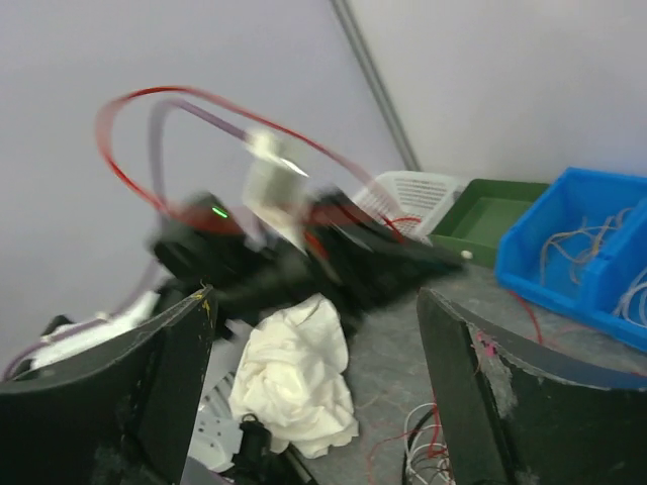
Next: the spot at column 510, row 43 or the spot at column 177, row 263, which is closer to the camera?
The spot at column 177, row 263 is the nearer one.
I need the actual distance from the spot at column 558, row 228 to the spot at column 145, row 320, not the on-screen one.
715 mm or so.
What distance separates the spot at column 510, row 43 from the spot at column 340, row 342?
Estimated: 631 mm.
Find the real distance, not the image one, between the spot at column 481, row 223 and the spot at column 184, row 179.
644 mm or so.
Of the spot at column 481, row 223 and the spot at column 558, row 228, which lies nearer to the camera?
Should be the spot at column 558, row 228.
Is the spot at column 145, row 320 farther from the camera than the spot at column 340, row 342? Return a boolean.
false
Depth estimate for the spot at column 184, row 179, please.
Somewhere near 784 mm.
